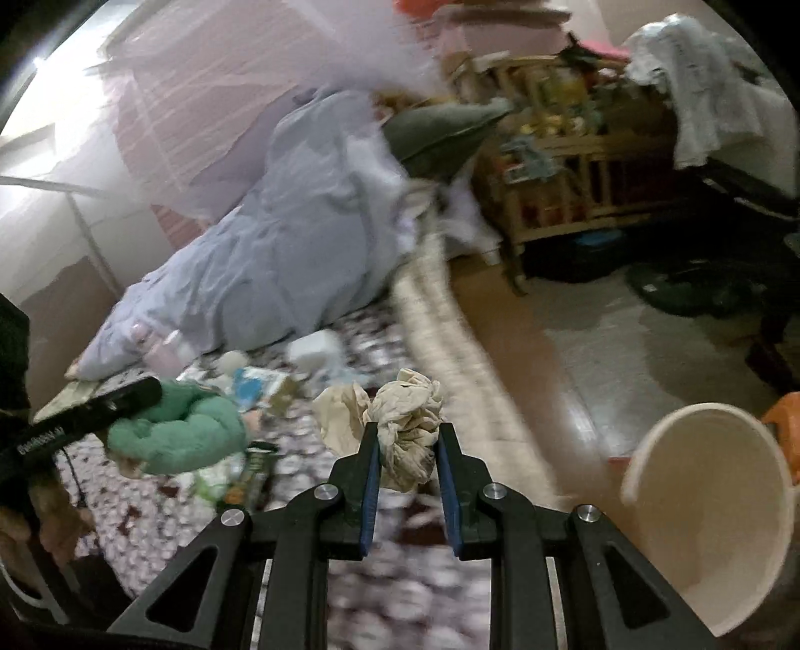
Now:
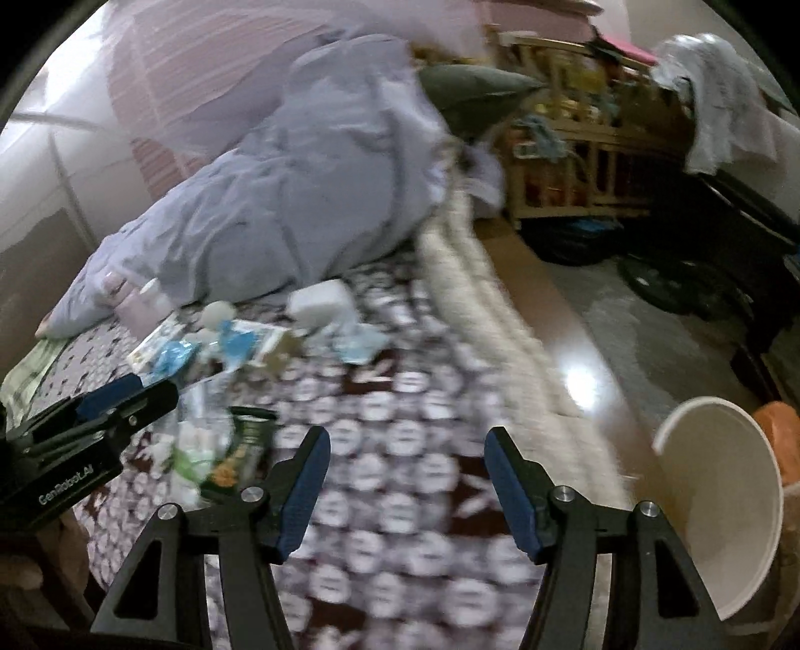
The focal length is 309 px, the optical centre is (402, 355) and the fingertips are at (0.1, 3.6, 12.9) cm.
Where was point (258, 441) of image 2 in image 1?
[262, 469]
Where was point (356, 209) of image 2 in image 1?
[337, 265]
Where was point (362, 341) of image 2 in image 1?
[346, 383]
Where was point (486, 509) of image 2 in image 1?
[432, 523]
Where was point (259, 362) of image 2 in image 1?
[266, 403]
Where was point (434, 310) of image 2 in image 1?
[406, 351]
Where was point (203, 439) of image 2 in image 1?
[218, 467]
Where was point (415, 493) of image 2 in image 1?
[380, 509]
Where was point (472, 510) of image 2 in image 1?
[419, 523]
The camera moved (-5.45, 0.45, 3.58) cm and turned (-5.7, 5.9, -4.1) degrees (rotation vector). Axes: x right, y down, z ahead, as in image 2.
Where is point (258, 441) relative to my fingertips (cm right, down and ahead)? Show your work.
Same point in image 1: (262, 469)
Lens distortion: too large to triangulate
Depth ≈ 21.9 cm
Right of the camera ≈ -11.3 cm
Down from the camera ≈ 6.9 cm
Offset = (right, down, depth) - fingertips = (-11.3, 6.9, 21.9) - (0.1, 3.6, 12.9) = (-11.4, 3.3, 9.0) cm
Between the fingers? no
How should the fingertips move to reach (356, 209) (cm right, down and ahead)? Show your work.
Same point in image 1: (337, 265)
Lens distortion: small
Without the rotation = (337, 265) rotated by (5.7, -5.9, 4.1) degrees = (308, 222)
Shift in x = 308 - 356 = -48 px
Pixels from centre = 308 - 402 = -94 px
Depth = (focal length × move right - pixels from centre × move ahead) / shift = (309 × (-5.45) - (-94) × 3.58) / (-48) = (-1684.05 - (-336.52)) / (-48) = -1347.53 / (-48) = 28.1 cm
Right of the camera ≈ -4.5 cm
Down from the camera ≈ -14.5 cm
Offset = (right, down, depth) - fingertips = (-4.5, -14.5, 28.1) - (0.1, 3.6, 12.9) = (-4.6, -18.1, 15.2) cm
Between the fingers? no
